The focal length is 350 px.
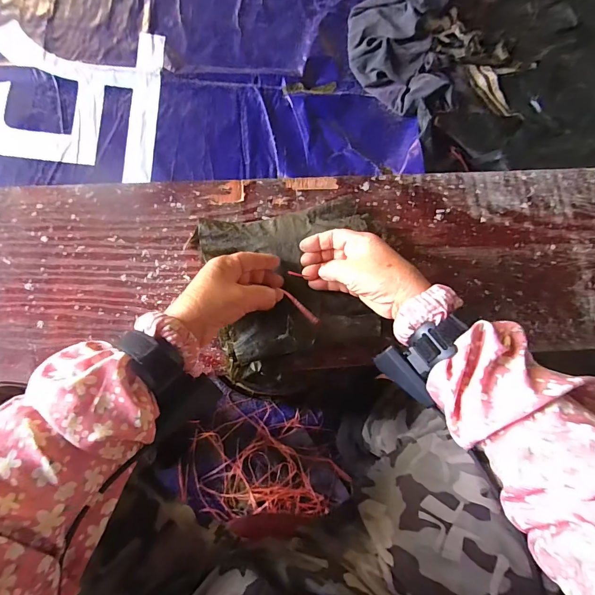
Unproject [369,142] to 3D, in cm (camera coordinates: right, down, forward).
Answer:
(17.1, -37.7, 91.2)

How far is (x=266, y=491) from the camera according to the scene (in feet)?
2.138

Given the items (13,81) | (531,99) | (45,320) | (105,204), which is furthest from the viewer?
(531,99)

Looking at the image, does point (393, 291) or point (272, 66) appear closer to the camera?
point (393, 291)

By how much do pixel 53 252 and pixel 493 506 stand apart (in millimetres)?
531

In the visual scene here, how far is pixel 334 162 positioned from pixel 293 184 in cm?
45.4

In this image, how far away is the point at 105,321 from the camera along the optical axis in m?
0.403

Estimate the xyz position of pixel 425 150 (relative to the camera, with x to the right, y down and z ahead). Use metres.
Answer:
(0.288, -0.337, 0.863)

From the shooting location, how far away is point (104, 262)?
16.43 inches

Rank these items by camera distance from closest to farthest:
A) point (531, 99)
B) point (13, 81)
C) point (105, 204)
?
point (105, 204) < point (13, 81) < point (531, 99)

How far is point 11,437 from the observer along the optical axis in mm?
224

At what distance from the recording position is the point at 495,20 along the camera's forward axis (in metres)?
1.025

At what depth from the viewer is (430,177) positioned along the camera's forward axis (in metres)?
0.502

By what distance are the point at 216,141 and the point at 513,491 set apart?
860 mm

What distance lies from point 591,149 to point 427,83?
0.460 m

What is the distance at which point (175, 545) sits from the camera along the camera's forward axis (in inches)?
12.63

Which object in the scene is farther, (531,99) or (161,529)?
(531,99)

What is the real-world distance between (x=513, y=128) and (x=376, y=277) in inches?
33.85

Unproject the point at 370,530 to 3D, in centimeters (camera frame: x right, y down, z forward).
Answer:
(7.5, 24.5, 36.5)

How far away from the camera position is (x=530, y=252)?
49.5 centimetres

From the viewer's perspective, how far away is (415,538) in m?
0.336

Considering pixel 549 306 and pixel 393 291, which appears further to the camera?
pixel 549 306

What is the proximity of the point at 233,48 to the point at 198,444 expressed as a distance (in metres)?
0.959
